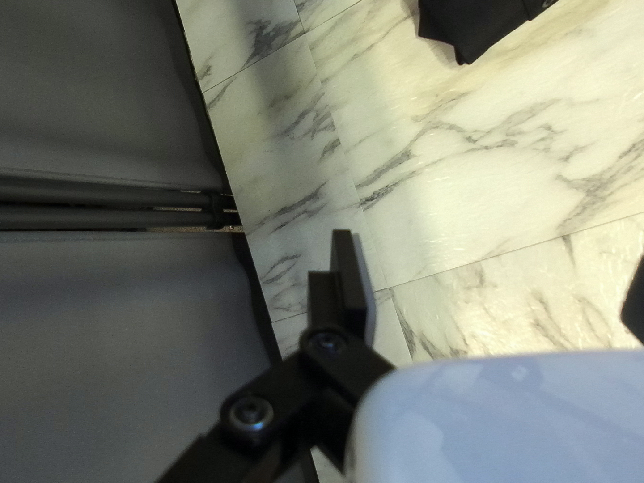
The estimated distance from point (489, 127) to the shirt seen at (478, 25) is 10 cm.
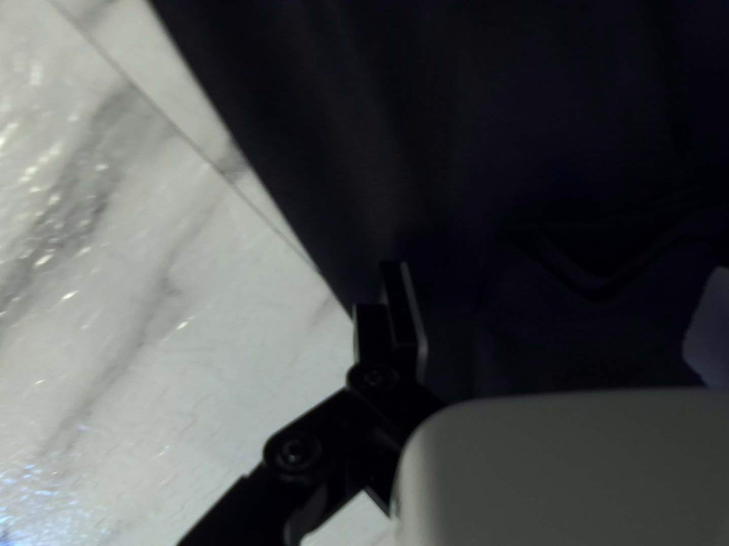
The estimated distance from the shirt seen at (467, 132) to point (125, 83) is 10 cm.
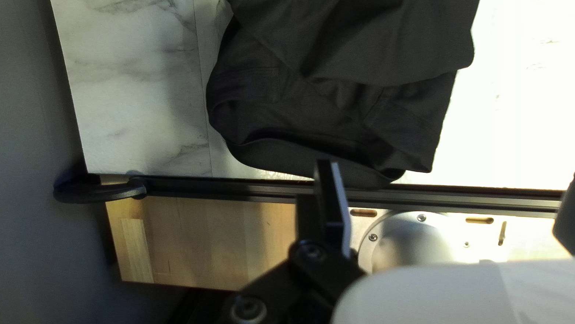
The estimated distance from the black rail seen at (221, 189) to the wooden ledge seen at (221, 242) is 8 cm.
